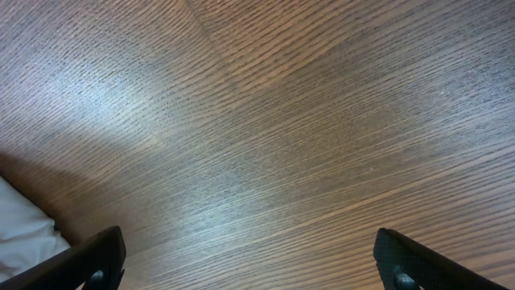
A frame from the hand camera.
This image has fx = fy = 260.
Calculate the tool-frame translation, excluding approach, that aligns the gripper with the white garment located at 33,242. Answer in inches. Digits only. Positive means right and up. [-8.7, -4.9]
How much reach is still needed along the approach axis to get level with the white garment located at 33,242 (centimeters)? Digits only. 12.0
